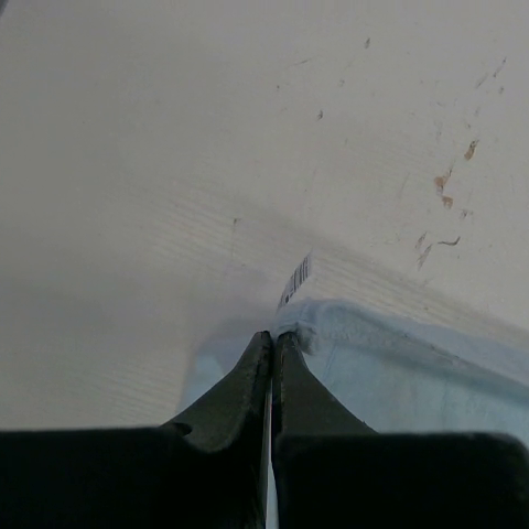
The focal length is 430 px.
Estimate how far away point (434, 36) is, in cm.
29.9
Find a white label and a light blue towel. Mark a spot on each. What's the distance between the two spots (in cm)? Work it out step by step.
White label: at (302, 272), depth ~ 27.4 cm
Light blue towel: at (408, 375), depth ~ 28.0 cm
Gap in the image plane ~ 9.6 cm
Depth gap = 28.0 - 27.4 = 0.6 cm
Straight-line distance = sqrt(gap in the image plane**2 + depth gap**2) = sqrt(9.6**2 + 0.6**2) = 9.6 cm
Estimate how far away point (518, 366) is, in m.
0.291
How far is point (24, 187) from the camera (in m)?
0.254
